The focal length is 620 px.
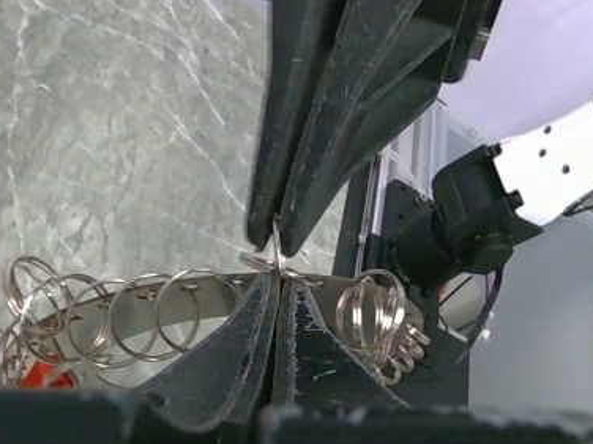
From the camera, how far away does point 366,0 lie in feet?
0.450

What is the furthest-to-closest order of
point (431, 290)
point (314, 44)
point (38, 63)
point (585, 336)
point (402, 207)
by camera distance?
point (585, 336), point (402, 207), point (431, 290), point (38, 63), point (314, 44)

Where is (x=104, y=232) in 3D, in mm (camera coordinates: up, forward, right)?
(-7, 444, -137)

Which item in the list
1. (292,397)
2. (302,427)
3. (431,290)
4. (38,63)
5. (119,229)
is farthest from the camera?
(431,290)

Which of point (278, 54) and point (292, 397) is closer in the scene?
point (292, 397)

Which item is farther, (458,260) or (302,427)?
(458,260)

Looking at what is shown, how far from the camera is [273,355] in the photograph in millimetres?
100

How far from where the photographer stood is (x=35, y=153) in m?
0.446

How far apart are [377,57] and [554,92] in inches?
27.69

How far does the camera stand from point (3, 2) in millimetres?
499

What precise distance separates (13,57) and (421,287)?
39.7 cm

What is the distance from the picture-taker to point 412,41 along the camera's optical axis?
0.167 meters

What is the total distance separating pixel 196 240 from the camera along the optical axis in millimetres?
484

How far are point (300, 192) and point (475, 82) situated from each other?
2.233 ft

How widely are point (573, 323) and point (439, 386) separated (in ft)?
0.865

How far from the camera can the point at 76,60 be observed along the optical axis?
0.509 meters

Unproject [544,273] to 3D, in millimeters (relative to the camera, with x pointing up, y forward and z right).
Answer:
(-61, 732, 297)

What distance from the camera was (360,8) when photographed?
0.138m

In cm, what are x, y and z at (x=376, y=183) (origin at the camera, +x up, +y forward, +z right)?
(4.1, 64.7, 8.4)

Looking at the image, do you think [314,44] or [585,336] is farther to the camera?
[585,336]

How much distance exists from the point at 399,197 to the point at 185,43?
10.37 inches

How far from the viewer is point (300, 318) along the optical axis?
4.47 inches

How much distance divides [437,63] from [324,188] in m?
0.058
